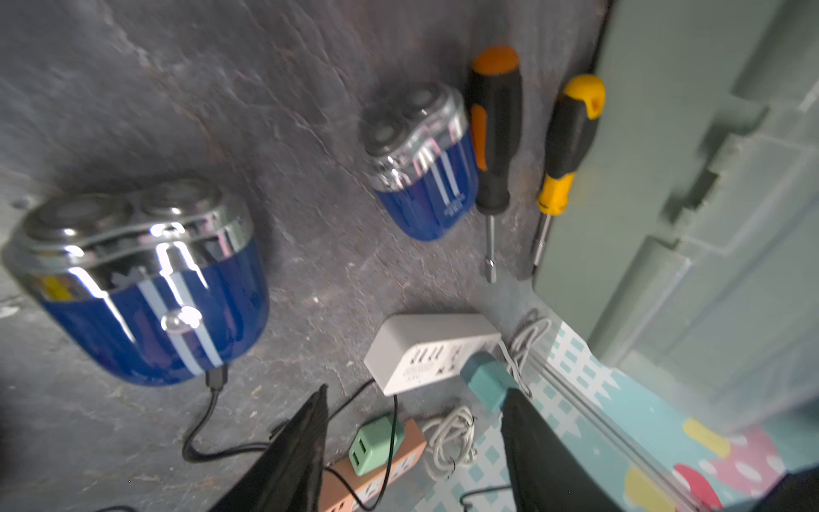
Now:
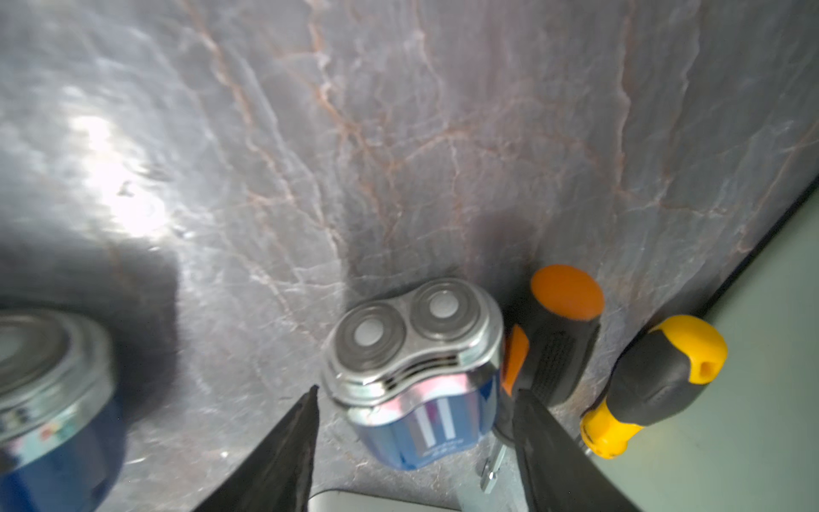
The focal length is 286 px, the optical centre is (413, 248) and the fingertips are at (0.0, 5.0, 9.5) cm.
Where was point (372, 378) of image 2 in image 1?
[393, 155]
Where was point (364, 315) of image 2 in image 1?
[376, 126]
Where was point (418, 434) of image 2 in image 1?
[437, 191]
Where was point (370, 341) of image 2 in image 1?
[385, 137]
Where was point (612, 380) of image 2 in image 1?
[547, 155]
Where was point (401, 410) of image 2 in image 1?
[421, 170]
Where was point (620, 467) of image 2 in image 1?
[569, 217]
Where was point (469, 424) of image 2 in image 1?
[464, 177]
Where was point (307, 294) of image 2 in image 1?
[334, 131]
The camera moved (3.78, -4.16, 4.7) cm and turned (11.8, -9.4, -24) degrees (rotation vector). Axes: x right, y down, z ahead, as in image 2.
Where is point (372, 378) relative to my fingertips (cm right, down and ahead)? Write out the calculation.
Same point in image 1: (393, 155)
Lens distortion: small, but non-square pixels can throw off triangulation
Depth ≈ 8.0 cm
Right of the camera ≈ -1.1 cm
Down from the camera ≈ 3.4 cm
From the fingertips = (right, down, depth) − fingertips = (-1.1, 3.4, 8.0) − (0.0, 5.0, 9.5) = (-1.1, -1.6, -1.5) cm
Between the fingers? no
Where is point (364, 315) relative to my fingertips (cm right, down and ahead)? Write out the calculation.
Same point in image 1: (376, 126)
Lens distortion: small, but non-square pixels can throw off triangulation
Depth ≈ 9.0 cm
Right of the camera = (x − centre x) × depth ÷ focal length = (364 − 413) × 9.0 ÷ 286 = -1.5 cm
Down from the camera = (y − centre y) × depth ÷ focal length = (315 − 248) × 9.0 ÷ 286 = 2.1 cm
From the fingertips = (right, down, depth) − fingertips = (-1.5, 2.1, 9.0) − (0.0, 5.0, 9.5) = (-1.5, -2.9, -0.5) cm
Between the fingers? no
